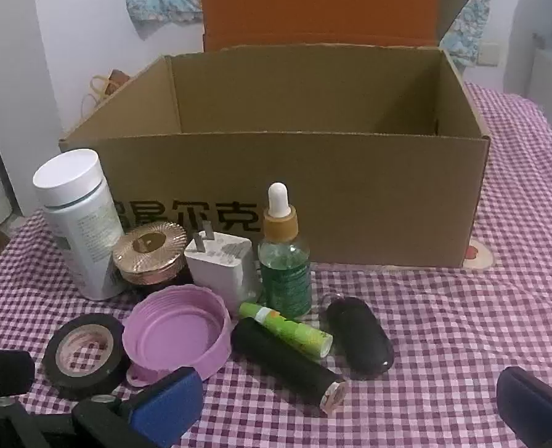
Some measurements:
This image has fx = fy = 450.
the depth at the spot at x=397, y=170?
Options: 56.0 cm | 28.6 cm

28.6 cm

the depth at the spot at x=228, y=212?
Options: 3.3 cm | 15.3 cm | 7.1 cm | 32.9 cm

32.9 cm

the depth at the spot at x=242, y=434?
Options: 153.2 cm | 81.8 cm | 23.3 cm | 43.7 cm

23.3 cm

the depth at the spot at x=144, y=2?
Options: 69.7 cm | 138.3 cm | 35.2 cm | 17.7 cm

138.3 cm

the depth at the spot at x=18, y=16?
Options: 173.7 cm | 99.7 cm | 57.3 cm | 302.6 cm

99.7 cm

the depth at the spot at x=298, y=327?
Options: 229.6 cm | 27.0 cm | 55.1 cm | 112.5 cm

27.0 cm

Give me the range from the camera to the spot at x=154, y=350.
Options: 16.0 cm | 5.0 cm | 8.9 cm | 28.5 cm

28.5 cm

